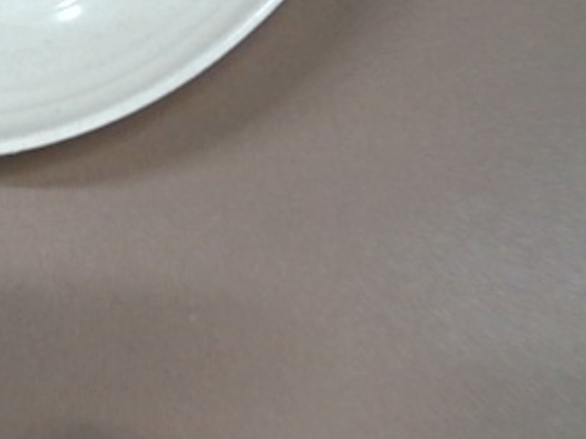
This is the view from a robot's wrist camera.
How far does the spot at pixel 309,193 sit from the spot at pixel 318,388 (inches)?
1.8
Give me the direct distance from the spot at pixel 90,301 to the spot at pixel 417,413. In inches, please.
3.1
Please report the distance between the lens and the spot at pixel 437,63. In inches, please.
8.3
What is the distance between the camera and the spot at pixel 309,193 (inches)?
8.2
